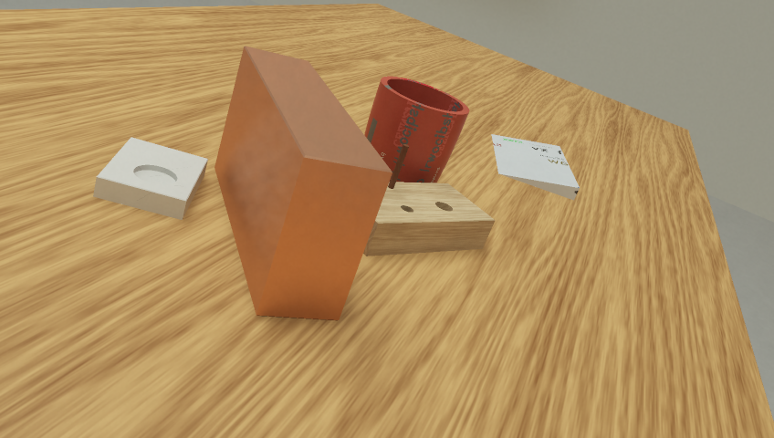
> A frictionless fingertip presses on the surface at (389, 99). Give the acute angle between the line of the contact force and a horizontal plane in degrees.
about 0°
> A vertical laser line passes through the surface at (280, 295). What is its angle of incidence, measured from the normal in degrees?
about 90°
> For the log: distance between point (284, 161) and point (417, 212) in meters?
about 0.141m
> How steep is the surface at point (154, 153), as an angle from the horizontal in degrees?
about 0°
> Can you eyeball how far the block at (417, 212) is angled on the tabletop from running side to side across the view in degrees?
about 36°
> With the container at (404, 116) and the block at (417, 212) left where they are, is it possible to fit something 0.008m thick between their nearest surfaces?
yes
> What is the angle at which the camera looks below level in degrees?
about 24°
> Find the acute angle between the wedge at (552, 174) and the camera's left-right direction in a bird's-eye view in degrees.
about 85°
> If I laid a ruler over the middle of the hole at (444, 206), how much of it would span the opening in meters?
about 0.013m
